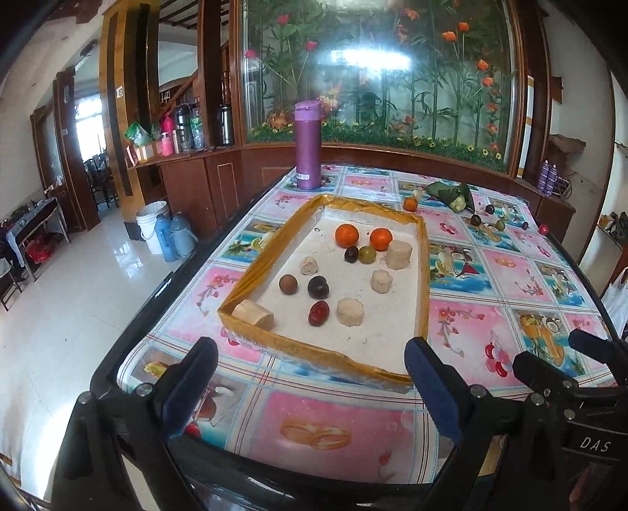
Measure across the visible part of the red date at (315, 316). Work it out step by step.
Real span ≈ 2.8 cm
Endpoints: (309, 323), (327, 304)
Span in the image = √((327 - 309)² + (323 - 304)²) = 26 px
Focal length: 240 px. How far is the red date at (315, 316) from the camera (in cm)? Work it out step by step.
Distance from the camera = focal length × real span / span in the image = 240 × 2.8 / 26 = 25.8 cm
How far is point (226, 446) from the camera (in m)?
0.14
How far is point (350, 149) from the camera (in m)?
1.25
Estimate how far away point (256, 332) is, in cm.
19.3
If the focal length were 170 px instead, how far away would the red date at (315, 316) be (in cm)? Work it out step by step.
Distance from the camera = focal length × real span / span in the image = 170 × 2.8 / 26 = 18.3 cm
